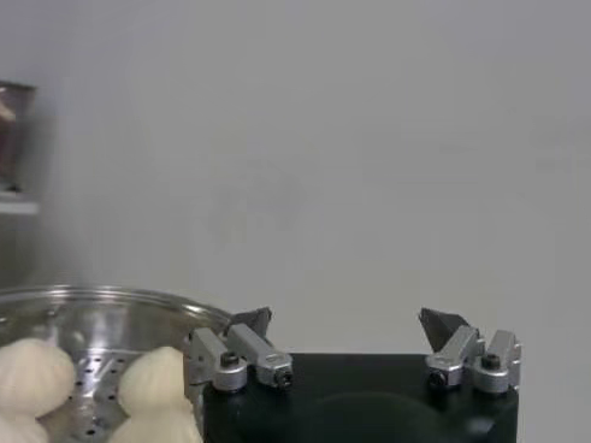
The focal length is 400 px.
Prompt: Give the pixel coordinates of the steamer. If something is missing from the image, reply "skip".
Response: (59, 297)

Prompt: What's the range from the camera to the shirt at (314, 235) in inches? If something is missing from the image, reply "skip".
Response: skip

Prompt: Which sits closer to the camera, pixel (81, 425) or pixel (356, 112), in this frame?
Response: pixel (81, 425)

